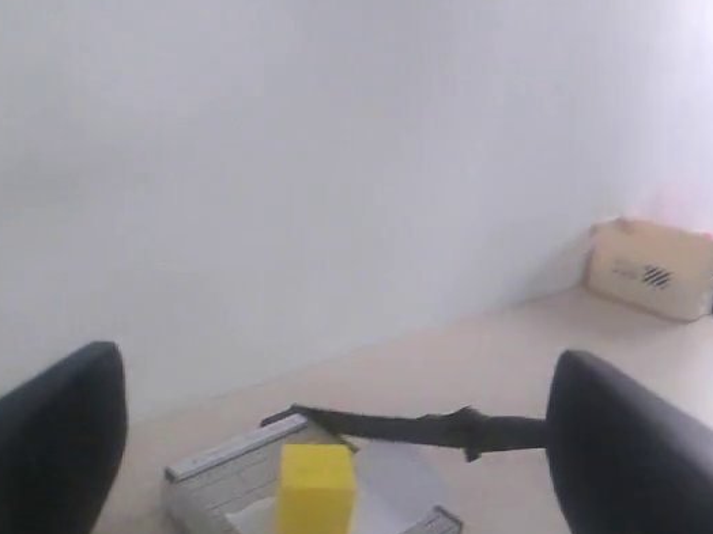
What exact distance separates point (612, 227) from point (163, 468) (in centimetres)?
103.8

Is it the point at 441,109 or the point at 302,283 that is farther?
the point at 441,109

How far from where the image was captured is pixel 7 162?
57.3 cm

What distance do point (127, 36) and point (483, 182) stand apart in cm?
63.8

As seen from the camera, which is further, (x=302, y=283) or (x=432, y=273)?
(x=432, y=273)

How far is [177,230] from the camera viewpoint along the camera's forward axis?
714 mm

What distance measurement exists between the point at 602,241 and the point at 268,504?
3.269 ft

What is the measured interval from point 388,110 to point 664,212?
3.411 feet

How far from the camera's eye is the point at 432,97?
36.07 inches

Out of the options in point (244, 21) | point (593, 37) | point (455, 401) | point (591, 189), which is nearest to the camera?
point (244, 21)

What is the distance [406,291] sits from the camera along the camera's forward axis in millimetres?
1036

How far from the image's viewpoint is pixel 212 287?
776mm

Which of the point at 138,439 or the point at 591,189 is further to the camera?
the point at 591,189

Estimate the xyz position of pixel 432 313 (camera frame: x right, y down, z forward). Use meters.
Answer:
(0.126, 0.077, 1.102)

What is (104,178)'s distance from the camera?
0.64m

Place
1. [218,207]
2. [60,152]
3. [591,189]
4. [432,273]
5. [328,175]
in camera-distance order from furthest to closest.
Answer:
[591,189]
[432,273]
[328,175]
[218,207]
[60,152]

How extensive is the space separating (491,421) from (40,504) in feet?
1.73

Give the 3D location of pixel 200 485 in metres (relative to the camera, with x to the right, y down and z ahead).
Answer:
(-0.147, 0.206, 0.627)

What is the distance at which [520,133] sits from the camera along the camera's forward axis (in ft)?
3.60

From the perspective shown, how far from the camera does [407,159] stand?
92.9 centimetres

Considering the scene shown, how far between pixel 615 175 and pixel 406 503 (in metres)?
0.99

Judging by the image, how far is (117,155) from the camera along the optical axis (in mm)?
638

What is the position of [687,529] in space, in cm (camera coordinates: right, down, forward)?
(3.7, 2.9, 7.7)
